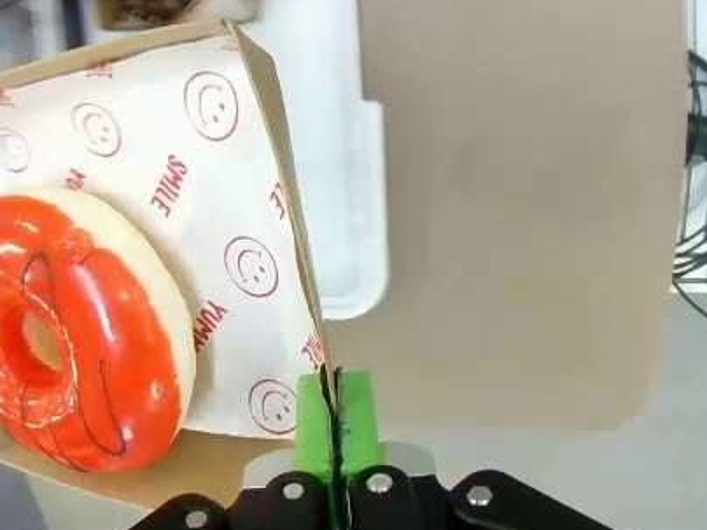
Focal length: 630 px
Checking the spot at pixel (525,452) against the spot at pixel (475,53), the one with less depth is the spot at pixel (475,53).
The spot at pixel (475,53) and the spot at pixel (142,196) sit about 0.354 m from each other.
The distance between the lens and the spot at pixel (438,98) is 0.474 m.
